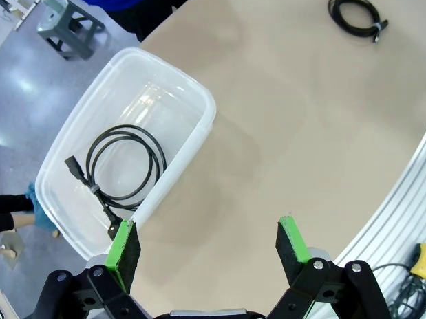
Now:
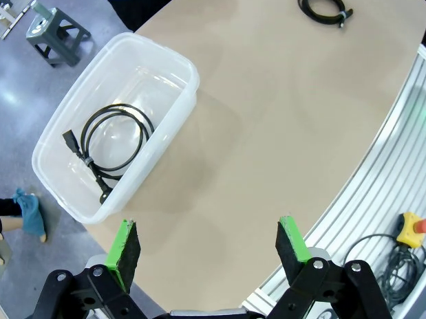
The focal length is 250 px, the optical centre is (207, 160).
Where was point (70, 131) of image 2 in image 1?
[73, 158]
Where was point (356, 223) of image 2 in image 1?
[373, 252]
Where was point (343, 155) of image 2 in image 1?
[369, 191]
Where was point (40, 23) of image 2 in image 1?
[51, 16]
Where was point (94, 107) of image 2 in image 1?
[101, 126]
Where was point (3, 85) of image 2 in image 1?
[15, 77]
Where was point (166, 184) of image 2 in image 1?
[178, 216]
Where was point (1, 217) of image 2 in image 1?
[12, 213]
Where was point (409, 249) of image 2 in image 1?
[421, 280]
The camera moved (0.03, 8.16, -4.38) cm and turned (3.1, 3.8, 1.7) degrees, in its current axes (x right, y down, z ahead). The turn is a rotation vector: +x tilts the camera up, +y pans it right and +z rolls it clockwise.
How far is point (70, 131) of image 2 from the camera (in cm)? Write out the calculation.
Same point in image 1: (73, 158)
Lens distortion: too large to triangulate
Estimated depth ≈ 42.6 cm
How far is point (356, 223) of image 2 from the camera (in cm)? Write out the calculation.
Same point in image 1: (373, 252)
Lens distortion: too large to triangulate
Estimated depth ≈ 55.1 cm
